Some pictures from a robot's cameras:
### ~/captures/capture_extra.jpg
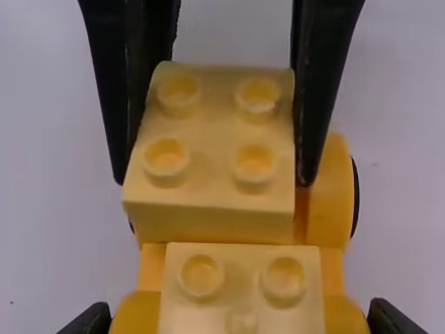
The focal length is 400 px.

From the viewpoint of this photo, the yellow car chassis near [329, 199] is 97 millimetres away.
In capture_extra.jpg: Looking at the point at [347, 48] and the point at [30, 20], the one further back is the point at [30, 20].
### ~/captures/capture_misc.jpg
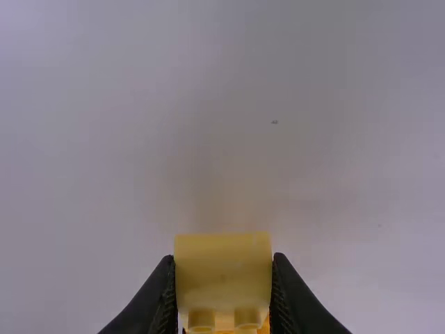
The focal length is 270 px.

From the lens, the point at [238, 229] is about 129 millimetres away.
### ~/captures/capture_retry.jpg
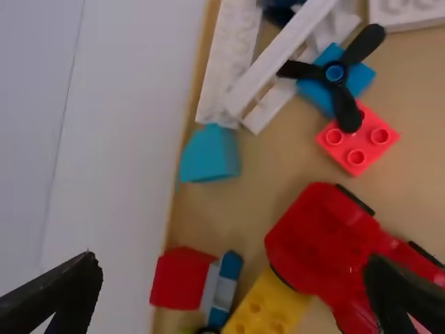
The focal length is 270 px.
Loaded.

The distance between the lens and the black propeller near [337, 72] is 153 millimetres.
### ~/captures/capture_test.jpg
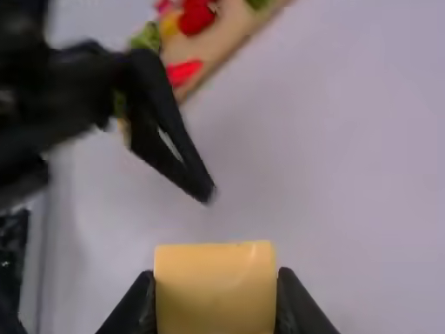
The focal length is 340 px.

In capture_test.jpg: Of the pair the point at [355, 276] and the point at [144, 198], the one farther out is the point at [144, 198].
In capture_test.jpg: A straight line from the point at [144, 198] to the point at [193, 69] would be 175 millimetres long.
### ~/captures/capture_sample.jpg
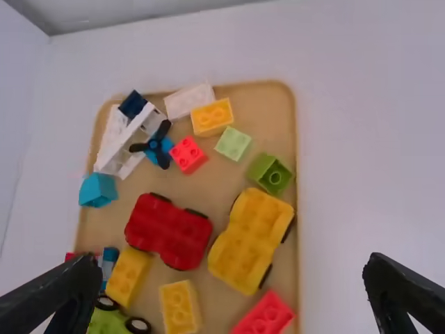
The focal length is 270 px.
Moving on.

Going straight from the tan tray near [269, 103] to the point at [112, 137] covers 203 millimetres.
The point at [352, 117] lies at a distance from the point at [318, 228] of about 125 millimetres.
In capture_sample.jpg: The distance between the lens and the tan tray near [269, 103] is 320 millimetres.
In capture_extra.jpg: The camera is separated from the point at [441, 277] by 113 millimetres.
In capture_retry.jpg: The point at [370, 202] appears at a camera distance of 165 millimetres.
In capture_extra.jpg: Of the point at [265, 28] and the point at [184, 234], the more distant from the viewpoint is the point at [265, 28].
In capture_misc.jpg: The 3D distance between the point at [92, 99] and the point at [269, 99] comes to 68 millimetres.
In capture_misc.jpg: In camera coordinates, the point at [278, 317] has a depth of 79 millimetres.
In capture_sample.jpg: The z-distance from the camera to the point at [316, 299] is 260 millimetres.
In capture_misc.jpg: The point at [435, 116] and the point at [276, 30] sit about 65 millimetres from each other.
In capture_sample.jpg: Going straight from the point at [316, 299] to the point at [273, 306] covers 42 millimetres.
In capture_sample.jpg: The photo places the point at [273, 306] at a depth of 256 millimetres.
